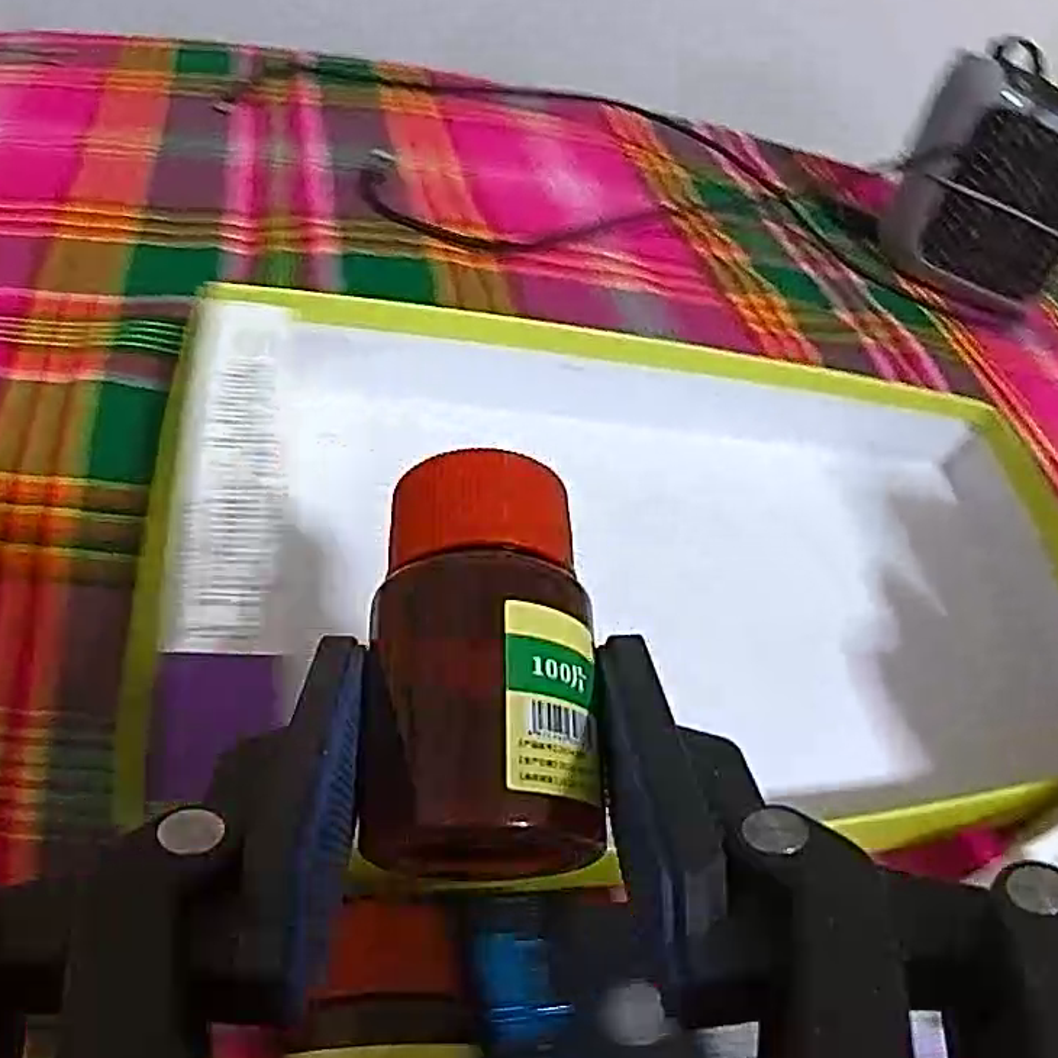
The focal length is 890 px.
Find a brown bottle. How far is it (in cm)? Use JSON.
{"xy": [478, 741], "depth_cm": 9.7}
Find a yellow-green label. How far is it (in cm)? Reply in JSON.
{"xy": [551, 655], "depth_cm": 10.6}
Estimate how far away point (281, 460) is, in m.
0.189
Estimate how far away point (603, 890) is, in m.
0.154
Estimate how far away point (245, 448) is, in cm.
18.9
